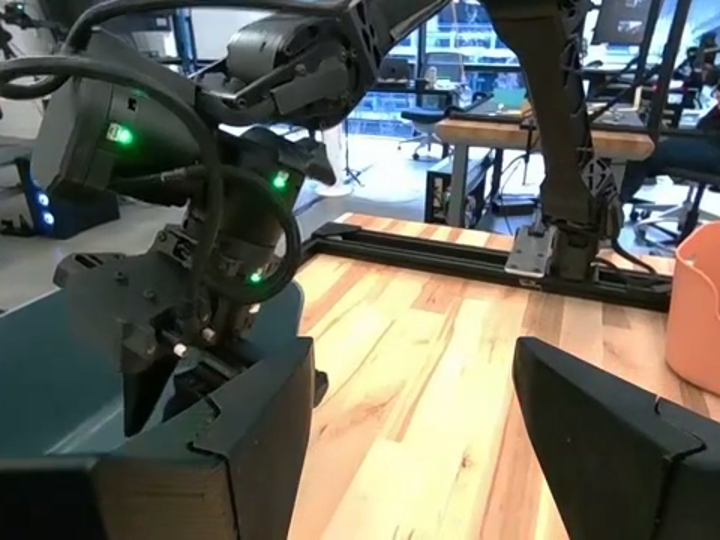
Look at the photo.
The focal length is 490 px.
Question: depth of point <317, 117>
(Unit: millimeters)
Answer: About 268 mm.

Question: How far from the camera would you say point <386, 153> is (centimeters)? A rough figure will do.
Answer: About 468 cm.

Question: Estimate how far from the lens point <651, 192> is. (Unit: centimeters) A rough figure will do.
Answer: About 286 cm.

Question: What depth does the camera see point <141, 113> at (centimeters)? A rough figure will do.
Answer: About 22 cm.

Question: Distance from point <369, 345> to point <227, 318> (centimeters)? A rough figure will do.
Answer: About 26 cm.

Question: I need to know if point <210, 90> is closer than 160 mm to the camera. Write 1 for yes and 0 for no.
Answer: 0

